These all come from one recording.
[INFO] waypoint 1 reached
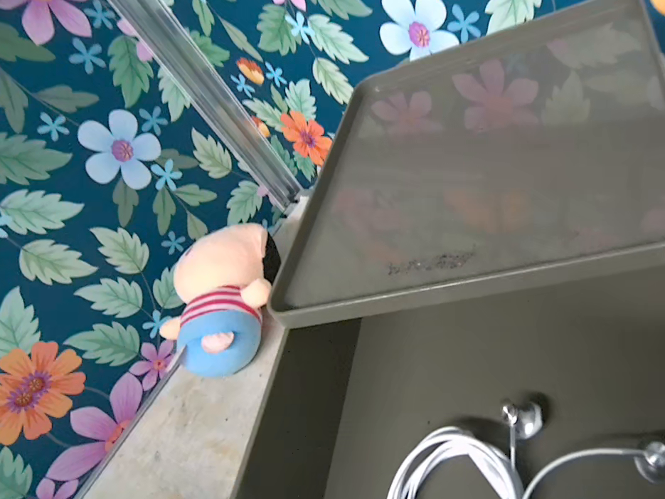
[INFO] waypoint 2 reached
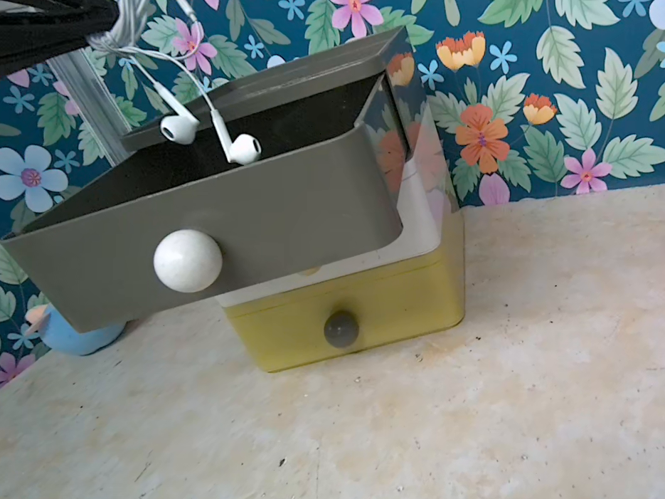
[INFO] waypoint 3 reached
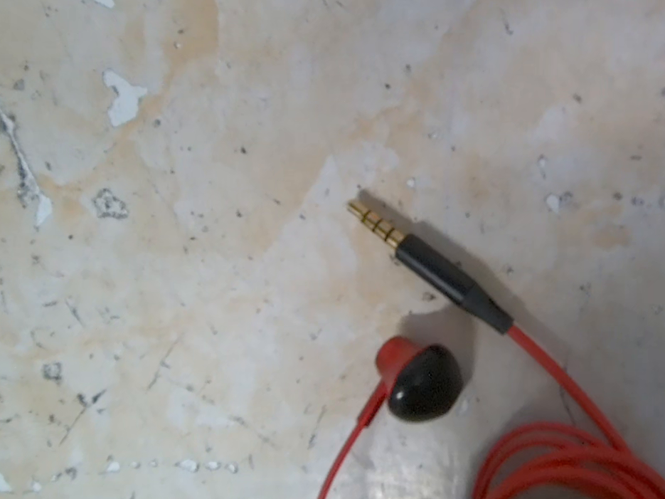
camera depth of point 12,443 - 15.3 centimeters
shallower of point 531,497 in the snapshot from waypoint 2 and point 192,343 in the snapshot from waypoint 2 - Point 531,497 in the snapshot from waypoint 2
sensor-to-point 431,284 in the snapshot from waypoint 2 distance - 38.9 centimeters
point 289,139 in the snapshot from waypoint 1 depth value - 71.6 centimeters
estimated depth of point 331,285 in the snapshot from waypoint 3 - 10.6 centimeters
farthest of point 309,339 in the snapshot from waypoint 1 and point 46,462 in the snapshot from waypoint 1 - Point 46,462 in the snapshot from waypoint 1
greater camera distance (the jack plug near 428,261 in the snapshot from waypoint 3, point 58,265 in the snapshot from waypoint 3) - Point 58,265 in the snapshot from waypoint 3
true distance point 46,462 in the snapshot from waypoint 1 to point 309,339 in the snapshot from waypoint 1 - 55.7 centimeters
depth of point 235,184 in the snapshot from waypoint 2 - 25.5 centimeters
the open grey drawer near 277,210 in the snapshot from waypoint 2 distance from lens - 25.7 centimeters
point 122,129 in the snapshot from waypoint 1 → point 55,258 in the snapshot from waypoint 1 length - 16.4 centimeters
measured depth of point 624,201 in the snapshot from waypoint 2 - 45.9 centimeters
